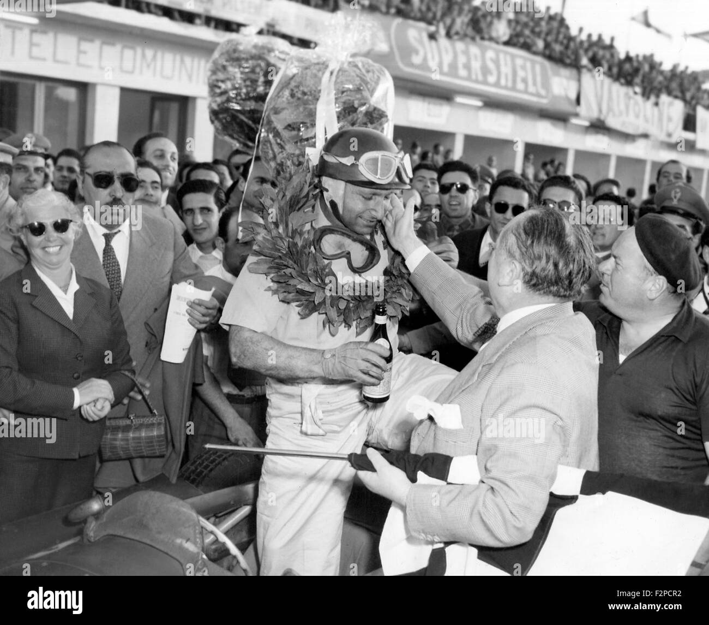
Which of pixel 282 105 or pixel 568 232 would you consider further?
pixel 282 105

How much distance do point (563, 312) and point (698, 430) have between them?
76 cm

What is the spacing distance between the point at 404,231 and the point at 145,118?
1011cm

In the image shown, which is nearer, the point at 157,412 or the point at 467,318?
the point at 467,318

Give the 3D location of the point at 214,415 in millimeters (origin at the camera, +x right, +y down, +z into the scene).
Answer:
(-762, 557, 4242)

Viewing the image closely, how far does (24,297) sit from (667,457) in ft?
8.64

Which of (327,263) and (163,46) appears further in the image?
(163,46)

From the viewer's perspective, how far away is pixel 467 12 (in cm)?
1570

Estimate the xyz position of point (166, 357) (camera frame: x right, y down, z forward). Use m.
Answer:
(-0.95, 0.23, 3.93)

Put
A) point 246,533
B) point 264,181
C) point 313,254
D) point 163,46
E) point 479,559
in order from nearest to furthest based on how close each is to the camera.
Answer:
point 479,559 → point 313,254 → point 246,533 → point 264,181 → point 163,46

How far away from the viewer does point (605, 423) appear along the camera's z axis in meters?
2.74

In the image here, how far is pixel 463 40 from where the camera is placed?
15961 mm

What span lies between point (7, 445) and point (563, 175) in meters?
3.84

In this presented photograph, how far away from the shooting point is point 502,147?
2017 centimetres

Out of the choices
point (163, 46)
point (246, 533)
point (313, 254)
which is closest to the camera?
point (313, 254)

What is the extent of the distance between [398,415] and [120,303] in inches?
63.2

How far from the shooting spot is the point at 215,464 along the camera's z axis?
3.79 m

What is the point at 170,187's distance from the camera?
7762 millimetres

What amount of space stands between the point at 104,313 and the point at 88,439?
0.58 metres

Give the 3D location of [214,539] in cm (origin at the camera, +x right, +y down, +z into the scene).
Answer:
(-52, 84, 291)

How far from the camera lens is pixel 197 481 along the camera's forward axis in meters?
3.74

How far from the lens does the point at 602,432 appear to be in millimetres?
2746

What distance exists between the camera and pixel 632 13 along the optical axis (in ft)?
60.9
